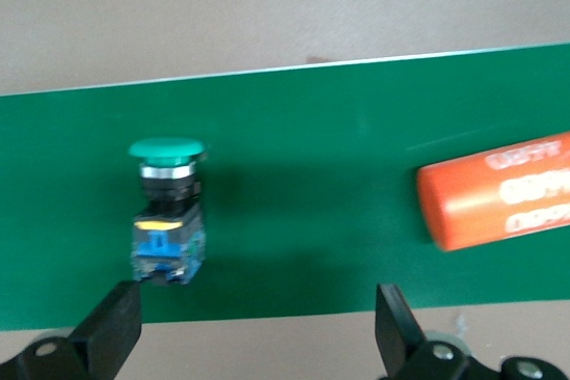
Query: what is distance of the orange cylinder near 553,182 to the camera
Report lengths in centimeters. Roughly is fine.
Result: ~20cm.
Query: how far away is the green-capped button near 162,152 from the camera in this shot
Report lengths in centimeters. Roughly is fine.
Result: ~22cm.
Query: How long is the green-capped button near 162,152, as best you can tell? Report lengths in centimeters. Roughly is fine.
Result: ~4cm.
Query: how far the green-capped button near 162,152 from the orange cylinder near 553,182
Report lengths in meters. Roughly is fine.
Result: ~0.20m.
